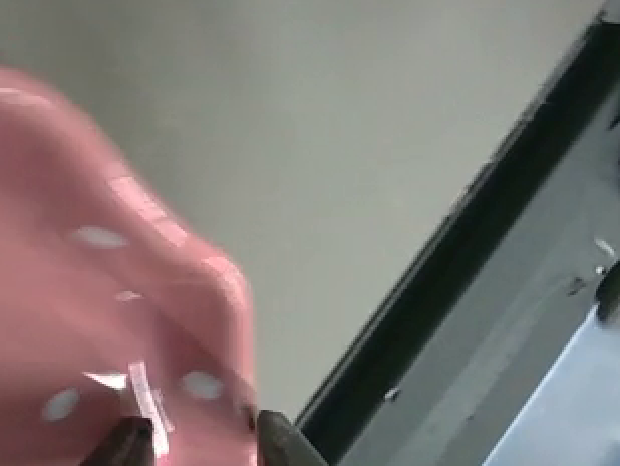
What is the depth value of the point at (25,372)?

It's about 4.7 inches away.

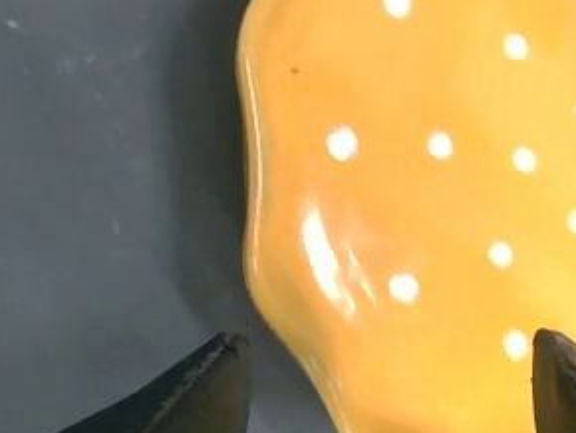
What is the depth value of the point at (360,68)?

It's about 7.4 inches away.

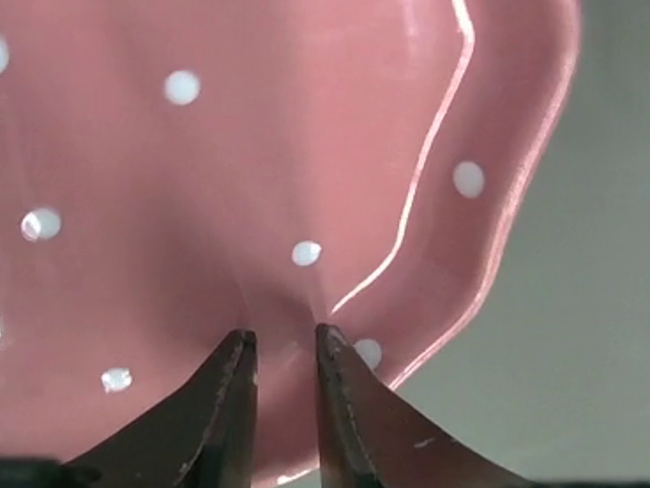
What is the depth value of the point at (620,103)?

It's about 6.3 inches away.

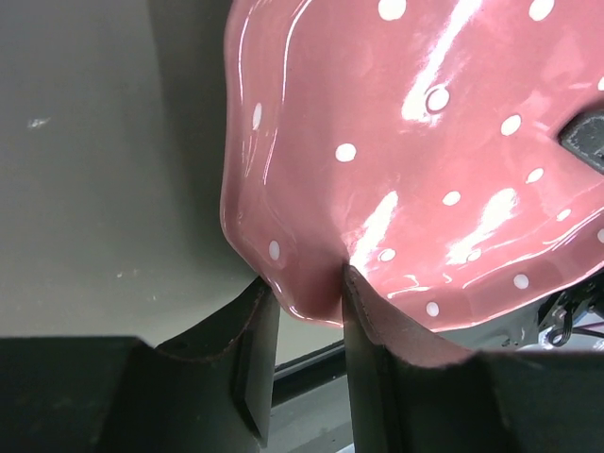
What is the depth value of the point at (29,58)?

It's about 3.0 inches away.

